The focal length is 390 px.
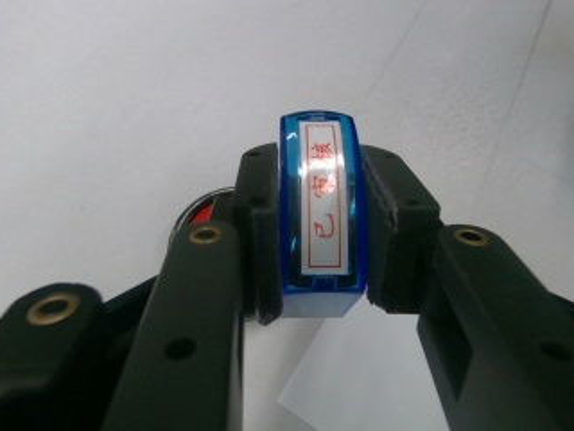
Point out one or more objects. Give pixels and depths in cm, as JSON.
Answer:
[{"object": "blue stamp", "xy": [323, 211], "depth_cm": 8.5}]

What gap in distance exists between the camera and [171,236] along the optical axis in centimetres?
19.8

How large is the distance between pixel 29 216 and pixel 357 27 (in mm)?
253

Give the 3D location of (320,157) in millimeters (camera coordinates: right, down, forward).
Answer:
(7, -13, 86)

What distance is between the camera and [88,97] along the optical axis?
0.240 metres

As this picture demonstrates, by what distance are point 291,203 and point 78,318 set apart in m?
0.046

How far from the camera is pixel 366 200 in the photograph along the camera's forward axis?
9.0 cm

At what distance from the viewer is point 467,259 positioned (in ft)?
0.229

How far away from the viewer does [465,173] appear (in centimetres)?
24.2

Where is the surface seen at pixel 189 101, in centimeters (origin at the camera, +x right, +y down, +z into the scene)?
(-6.2, -7.2, 24.6)

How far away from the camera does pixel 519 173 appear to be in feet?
0.807

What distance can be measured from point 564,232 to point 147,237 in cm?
23.9

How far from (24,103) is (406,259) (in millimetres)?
250

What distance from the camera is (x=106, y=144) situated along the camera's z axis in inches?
8.89

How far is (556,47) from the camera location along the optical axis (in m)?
0.308

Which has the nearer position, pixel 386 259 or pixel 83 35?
pixel 386 259

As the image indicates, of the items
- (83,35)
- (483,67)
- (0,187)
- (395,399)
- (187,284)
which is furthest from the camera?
(483,67)

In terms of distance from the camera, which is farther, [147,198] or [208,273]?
[147,198]
